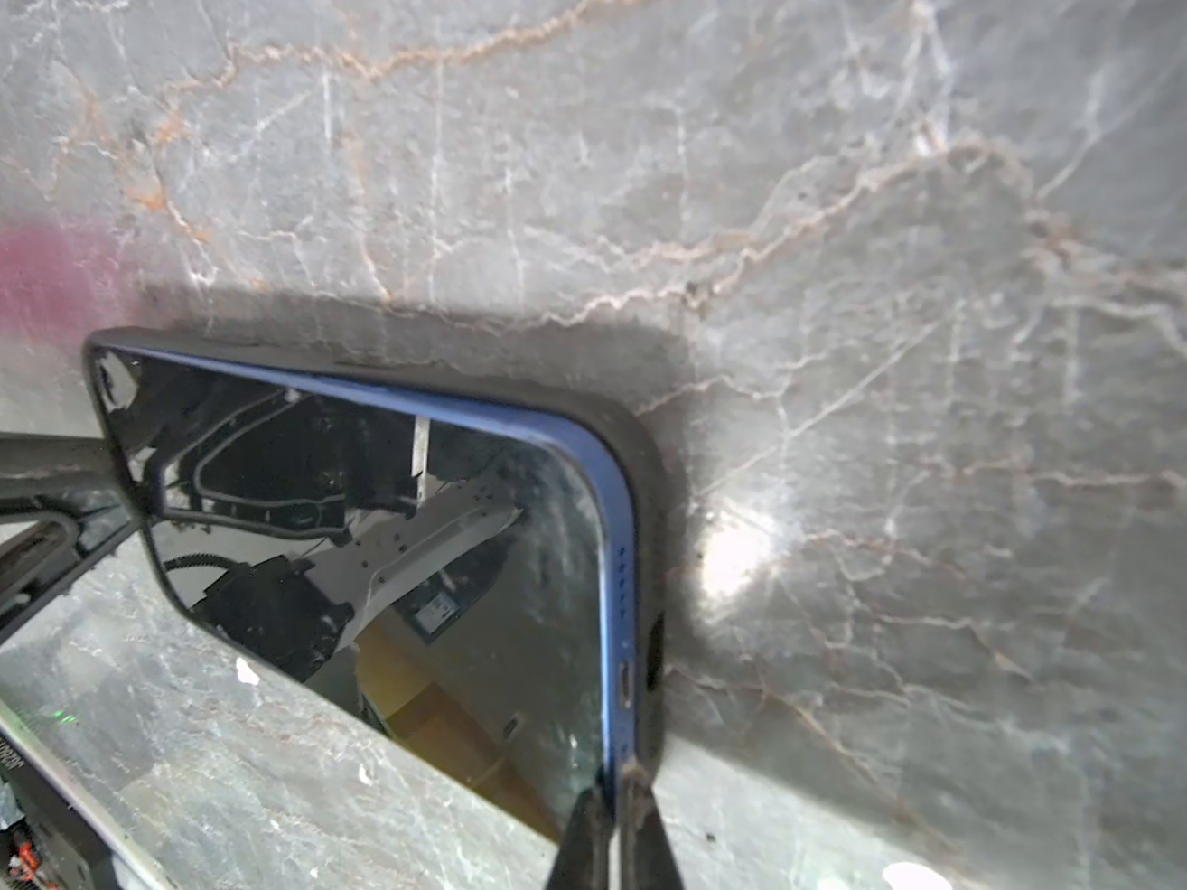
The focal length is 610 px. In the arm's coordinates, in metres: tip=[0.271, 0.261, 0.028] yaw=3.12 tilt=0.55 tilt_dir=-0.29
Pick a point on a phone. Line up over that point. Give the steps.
Phone: pixel (416, 557)
Where the gripper would land: (655, 749)
Error right in the picture ≈ -0.038 m
Error up in the picture ≈ 0.032 m
Picture right, in the arm's axes = (cos(yaw), sin(yaw)) = (cos(3.12), sin(3.12)) = (-1.000, 0.022)
Picture up, in the arm's axes = (-sin(yaw), cos(yaw)) = (-0.022, -1.000)
Move = error right · picture right + error up · picture up = -0.038 · (-1.000, 0.022) + 0.032 · (-0.022, -1.000) = (0.037, -0.033) m
Goal = tip + move = (0.271, 0.261) + (0.037, -0.033) = (0.308, 0.228) m
Length of the move = √(0.037² + (-0.033)²) = 0.050 m
Lined up to begin with (within 0.02 m)? 0.050 ≥ 0.02, so no
